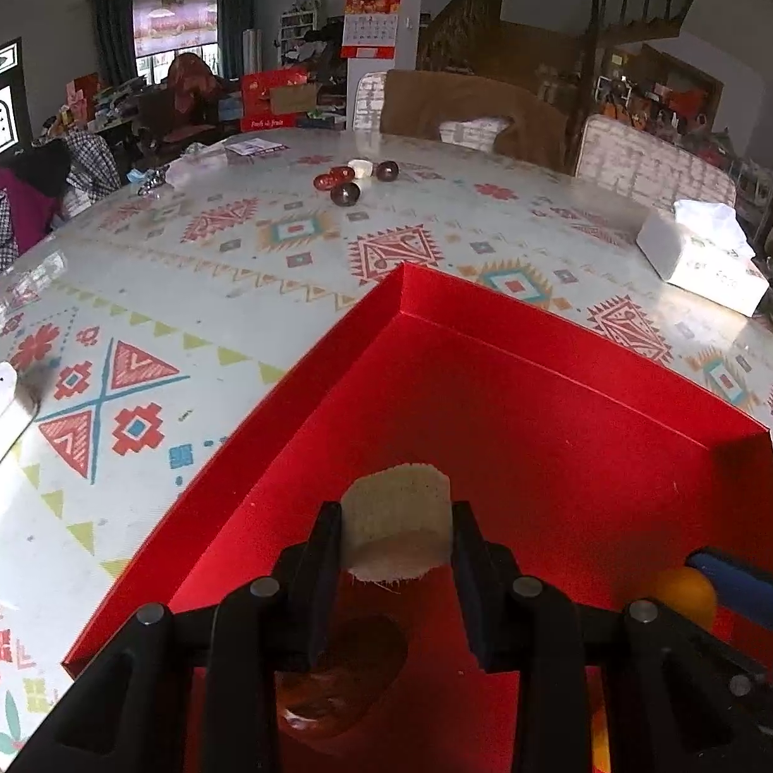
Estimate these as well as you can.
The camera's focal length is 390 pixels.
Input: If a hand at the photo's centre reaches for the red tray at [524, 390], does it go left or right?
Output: right
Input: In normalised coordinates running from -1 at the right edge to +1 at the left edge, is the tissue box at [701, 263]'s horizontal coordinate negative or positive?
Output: negative
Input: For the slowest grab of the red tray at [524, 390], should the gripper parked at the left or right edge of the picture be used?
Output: left
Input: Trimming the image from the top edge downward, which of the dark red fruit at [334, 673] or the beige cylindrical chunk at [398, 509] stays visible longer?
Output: the dark red fruit
